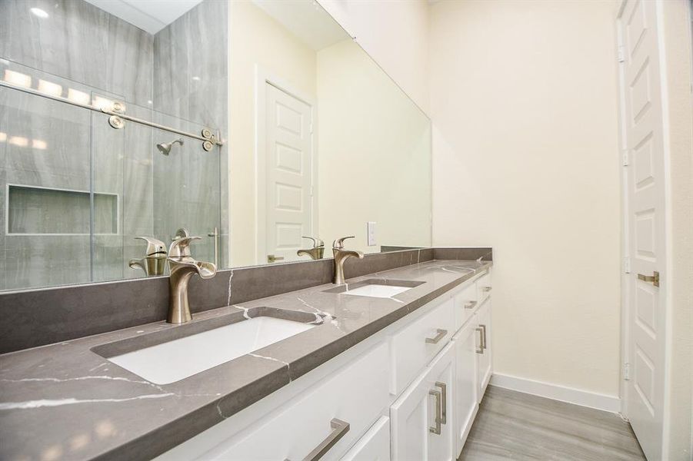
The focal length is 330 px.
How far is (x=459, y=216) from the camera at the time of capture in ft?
7.94

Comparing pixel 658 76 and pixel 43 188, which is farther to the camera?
pixel 658 76

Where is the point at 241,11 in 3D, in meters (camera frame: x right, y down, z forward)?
(-0.34, -0.72, 1.07)

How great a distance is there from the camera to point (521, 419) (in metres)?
1.82

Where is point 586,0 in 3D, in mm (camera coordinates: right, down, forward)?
(1482, -1422, 2010)

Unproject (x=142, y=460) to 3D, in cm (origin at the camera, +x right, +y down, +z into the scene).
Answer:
(-20, 22, 31)

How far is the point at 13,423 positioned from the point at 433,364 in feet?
3.25

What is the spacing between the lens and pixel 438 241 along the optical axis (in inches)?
99.2

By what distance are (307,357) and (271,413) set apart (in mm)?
92

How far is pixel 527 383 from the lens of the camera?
2.15 metres

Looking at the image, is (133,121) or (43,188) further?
(133,121)

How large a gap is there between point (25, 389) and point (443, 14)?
302 centimetres

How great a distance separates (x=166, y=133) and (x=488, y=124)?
2156 millimetres

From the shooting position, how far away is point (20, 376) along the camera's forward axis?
18.3 inches

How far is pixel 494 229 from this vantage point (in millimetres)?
2283

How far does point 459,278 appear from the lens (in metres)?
1.38

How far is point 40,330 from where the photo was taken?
0.59 metres

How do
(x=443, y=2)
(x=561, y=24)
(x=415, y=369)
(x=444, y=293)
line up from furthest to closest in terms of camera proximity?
1. (x=443, y=2)
2. (x=561, y=24)
3. (x=444, y=293)
4. (x=415, y=369)

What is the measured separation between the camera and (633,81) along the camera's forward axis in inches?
66.7

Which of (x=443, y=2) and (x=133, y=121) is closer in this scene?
(x=133, y=121)

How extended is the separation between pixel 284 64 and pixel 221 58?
11.7 inches

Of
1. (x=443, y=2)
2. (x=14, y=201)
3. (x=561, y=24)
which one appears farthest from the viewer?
(x=443, y=2)

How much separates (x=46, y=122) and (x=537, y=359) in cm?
260
